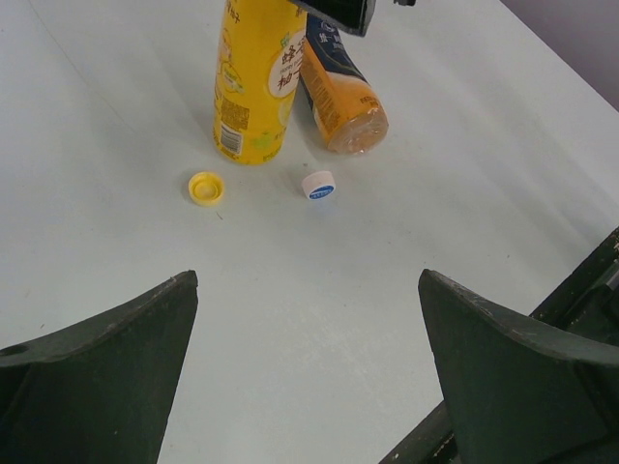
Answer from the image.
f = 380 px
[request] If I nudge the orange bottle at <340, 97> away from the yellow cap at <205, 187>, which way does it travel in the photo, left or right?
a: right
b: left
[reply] a
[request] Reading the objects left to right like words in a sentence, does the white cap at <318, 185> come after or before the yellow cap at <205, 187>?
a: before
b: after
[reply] b
